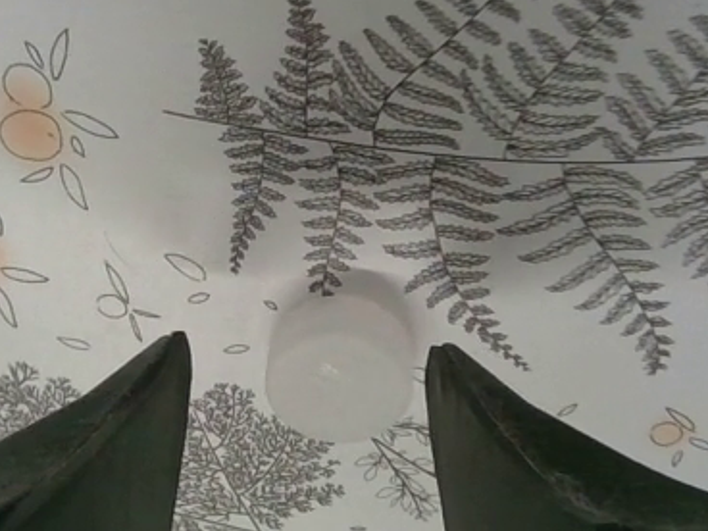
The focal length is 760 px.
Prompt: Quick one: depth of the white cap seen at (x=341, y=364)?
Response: 16.5 cm

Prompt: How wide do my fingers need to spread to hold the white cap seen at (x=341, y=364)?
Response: 3.1 cm

